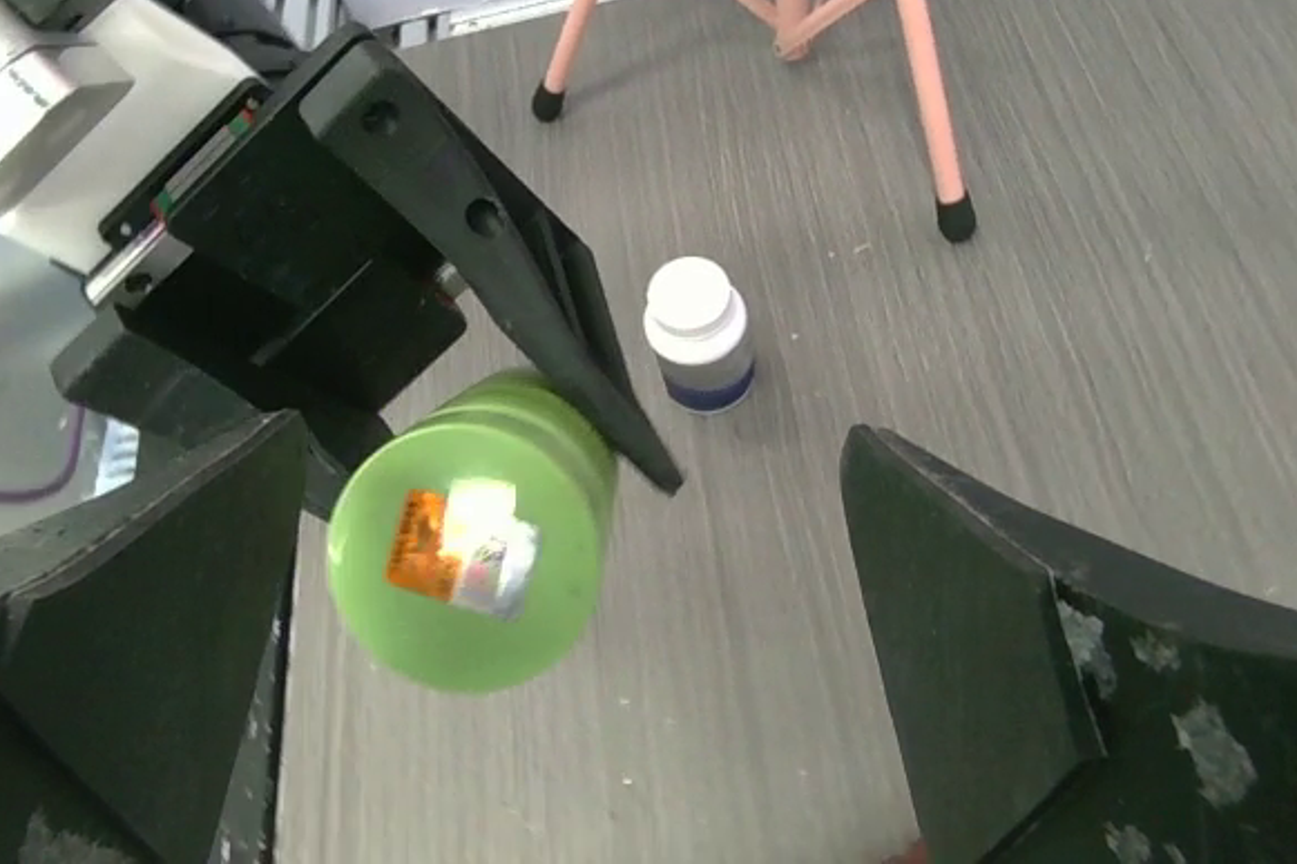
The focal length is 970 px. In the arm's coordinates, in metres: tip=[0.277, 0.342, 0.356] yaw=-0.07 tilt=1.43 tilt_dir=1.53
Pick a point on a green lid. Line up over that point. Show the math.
Green lid: at (469, 528)
Where the gripper would land: (595, 506)
Gap right in the picture ≈ -0.022 m
Gap up in the picture ≈ -0.004 m
Picture right, in the arm's axes = (cos(yaw), sin(yaw)) = (cos(-0.07), sin(-0.07)) = (0.998, -0.070)
Picture up, in the arm's axes = (-sin(yaw), cos(yaw)) = (0.070, 0.998)
Move = gap right × picture right + gap up × picture up = -0.022 × (0.998, -0.070) + (-0.004) × (0.070, 0.998) = (-0.022, -0.002) m
Target = tip + move = (0.277, 0.342) + (-0.022, -0.002) = (0.255, 0.340) m
Distance to move = √((-0.022)² + (-0.002)²) = 0.022 m
Lined up already (within 0.02 m)? 0.022 ≥ 0.02, so no
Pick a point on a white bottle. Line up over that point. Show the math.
White bottle: at (693, 306)
Where the gripper would land: (595, 506)
Gap right in the picture ≈ 0.009 m
Gap up in the picture ≈ 0.181 m
Picture right, in the arm's axes = (cos(yaw), sin(yaw)) = (cos(-0.07), sin(-0.07)) = (0.998, -0.070)
Picture up, in the arm's axes = (-sin(yaw), cos(yaw)) = (0.070, 0.998)
Move = gap right × picture right + gap up × picture up = 0.009 × (0.998, -0.070) + 0.181 × (0.070, 0.998) = (0.022, 0.180) m
Target = tip + move = (0.277, 0.342) + (0.022, 0.180) = (0.299, 0.522) m
Distance to move = √(0.022² + 0.180²) = 0.181 m
Lined up already (within 0.02 m)? 0.181 ≥ 0.02, so no
